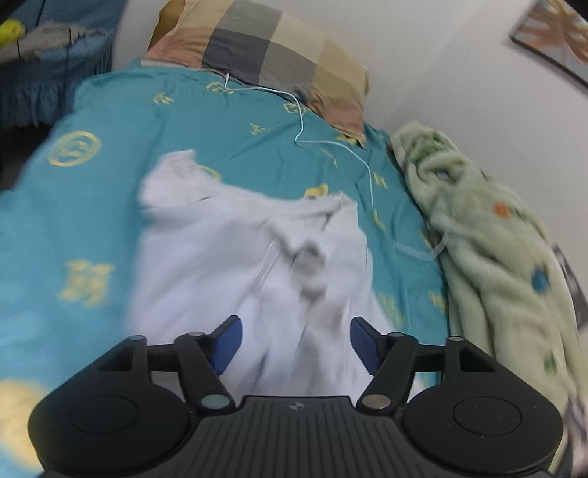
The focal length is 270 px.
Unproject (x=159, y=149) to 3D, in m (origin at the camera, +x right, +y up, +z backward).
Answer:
(-0.187, 0.145, -0.319)

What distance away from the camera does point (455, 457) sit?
1.55 inches

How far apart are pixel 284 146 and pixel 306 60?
452 millimetres

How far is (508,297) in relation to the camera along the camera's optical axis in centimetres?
35.6

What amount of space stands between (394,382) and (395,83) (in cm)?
136.0

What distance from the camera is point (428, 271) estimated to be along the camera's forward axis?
49.7 centimetres

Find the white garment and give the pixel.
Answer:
(249, 257)

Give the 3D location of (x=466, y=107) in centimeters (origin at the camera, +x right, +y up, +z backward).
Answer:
(69.9, 60.7, -84.4)

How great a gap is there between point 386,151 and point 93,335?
878 mm

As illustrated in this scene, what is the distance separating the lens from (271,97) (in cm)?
61.9

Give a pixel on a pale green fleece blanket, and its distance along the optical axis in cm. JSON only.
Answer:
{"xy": [488, 235], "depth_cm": 43.8}

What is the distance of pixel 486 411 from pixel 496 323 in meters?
0.416

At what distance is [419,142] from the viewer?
2.423ft

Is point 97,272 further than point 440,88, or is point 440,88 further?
point 440,88

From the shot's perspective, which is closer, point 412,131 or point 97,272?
point 97,272

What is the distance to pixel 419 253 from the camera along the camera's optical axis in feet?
1.715

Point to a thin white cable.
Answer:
(340, 144)

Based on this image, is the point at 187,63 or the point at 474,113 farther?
the point at 474,113

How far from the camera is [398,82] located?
40.91 inches

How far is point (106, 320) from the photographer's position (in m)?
0.172
